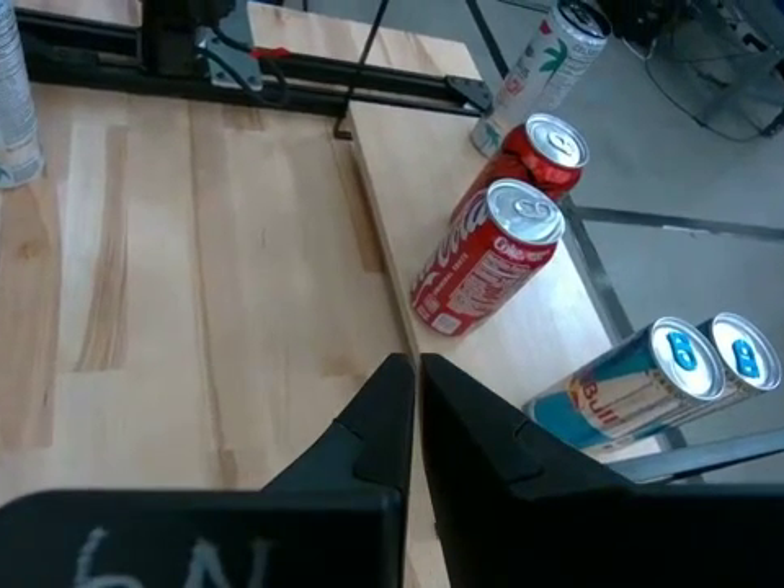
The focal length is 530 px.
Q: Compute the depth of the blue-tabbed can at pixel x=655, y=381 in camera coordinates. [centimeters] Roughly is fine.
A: roughly 30 centimeters
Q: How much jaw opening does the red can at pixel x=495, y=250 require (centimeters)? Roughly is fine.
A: roughly 6 centimeters
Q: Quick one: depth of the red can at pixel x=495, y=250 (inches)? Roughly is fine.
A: roughly 13 inches
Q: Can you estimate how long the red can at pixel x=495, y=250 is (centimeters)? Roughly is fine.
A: roughly 13 centimeters
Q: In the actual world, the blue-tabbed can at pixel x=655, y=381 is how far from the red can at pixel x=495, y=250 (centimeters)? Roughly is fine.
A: roughly 12 centimeters
